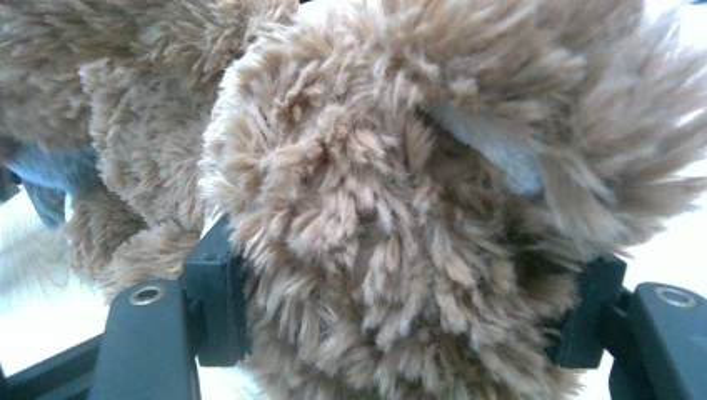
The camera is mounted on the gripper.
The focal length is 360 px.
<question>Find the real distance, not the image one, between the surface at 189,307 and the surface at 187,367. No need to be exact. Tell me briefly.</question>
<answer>The distance is about 2cm.</answer>
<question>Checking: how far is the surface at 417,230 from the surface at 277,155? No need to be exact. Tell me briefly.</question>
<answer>approx 3cm</answer>
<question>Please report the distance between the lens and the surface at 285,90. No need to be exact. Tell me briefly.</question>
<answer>Depth: 7cm.</answer>
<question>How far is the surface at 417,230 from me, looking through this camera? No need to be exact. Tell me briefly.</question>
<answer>Its depth is about 6cm.</answer>
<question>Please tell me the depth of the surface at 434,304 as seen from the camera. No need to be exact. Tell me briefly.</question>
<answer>I'd say 6cm.</answer>
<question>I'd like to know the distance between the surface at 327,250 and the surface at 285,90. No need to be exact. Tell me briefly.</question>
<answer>Estimated: 3cm.</answer>
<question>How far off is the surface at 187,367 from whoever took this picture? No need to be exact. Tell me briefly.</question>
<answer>5cm.</answer>
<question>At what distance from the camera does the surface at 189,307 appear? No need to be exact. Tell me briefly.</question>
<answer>Depth: 7cm.</answer>
